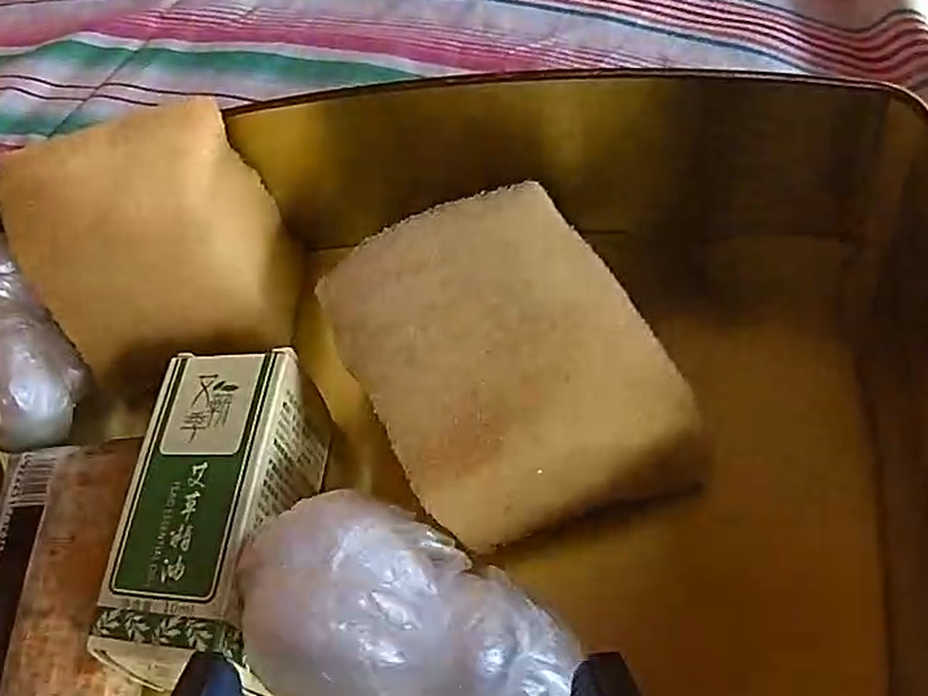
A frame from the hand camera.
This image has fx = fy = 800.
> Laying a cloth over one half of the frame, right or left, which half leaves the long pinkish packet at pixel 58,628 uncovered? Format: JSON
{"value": "right"}
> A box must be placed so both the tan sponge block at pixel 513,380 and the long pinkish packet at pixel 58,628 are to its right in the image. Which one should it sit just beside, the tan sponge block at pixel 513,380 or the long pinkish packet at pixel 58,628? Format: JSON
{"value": "the long pinkish packet"}
